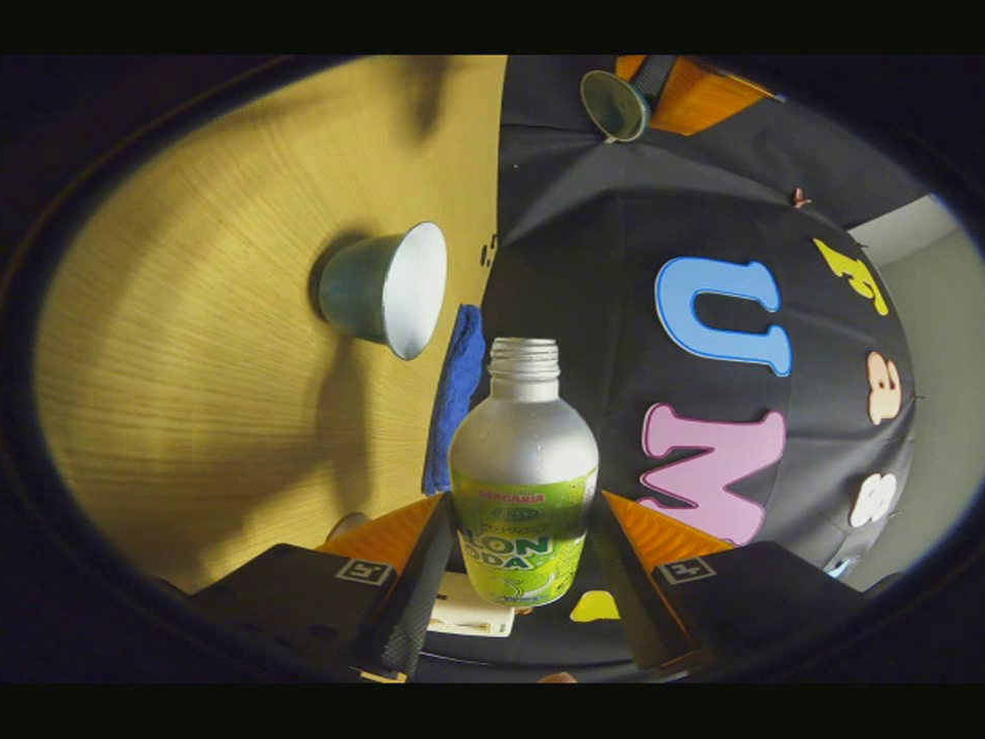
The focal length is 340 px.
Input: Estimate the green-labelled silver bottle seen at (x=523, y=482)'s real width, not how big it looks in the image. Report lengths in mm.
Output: 56 millimetres
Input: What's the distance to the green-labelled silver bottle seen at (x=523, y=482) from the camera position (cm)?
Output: 11.3 centimetres
